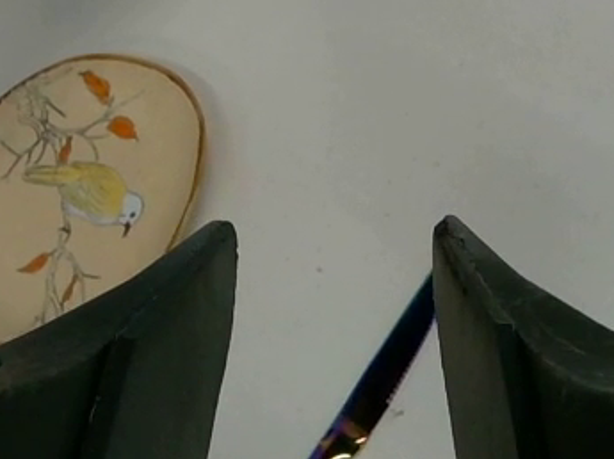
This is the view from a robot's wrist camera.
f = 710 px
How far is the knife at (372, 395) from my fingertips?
Around 9in, I'd say.
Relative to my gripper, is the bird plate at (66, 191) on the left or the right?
That's left.
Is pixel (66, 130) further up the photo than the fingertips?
Yep.
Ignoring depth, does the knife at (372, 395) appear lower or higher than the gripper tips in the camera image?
The knife at (372, 395) is lower in the camera image.
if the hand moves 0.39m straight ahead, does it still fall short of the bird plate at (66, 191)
nope
